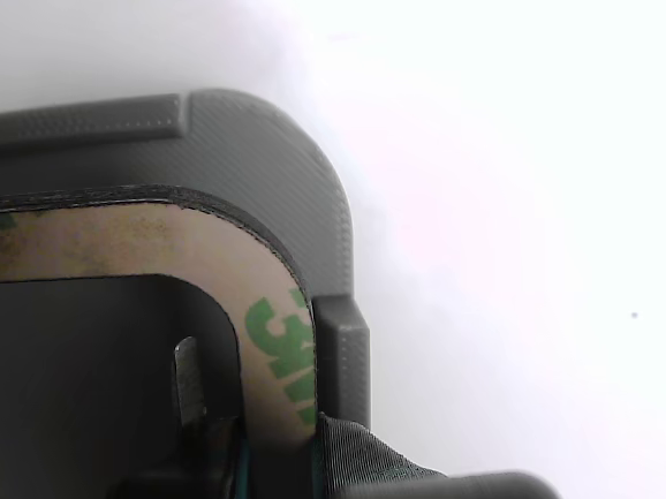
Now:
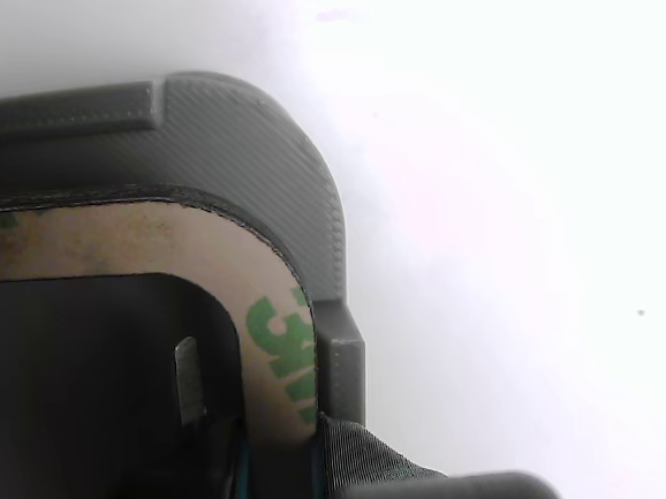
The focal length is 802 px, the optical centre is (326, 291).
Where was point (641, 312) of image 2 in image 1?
[638, 315]
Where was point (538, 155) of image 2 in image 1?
[536, 166]
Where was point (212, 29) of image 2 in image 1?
[231, 49]
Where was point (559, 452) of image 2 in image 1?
[559, 450]
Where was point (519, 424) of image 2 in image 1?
[520, 422]
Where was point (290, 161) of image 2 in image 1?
[303, 168]
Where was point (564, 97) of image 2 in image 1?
[560, 111]
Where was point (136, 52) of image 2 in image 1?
[160, 70]
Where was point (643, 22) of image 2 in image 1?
[636, 39]
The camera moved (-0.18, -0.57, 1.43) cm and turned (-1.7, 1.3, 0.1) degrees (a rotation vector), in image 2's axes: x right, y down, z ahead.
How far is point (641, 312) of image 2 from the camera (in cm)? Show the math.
Same point in image 1: (638, 315)
Lens distortion: too large to triangulate
Depth by eye: about 22.2 cm
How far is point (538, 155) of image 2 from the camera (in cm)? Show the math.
Same point in image 1: (536, 166)
Lens distortion: too large to triangulate
Depth by eye: about 20.4 cm
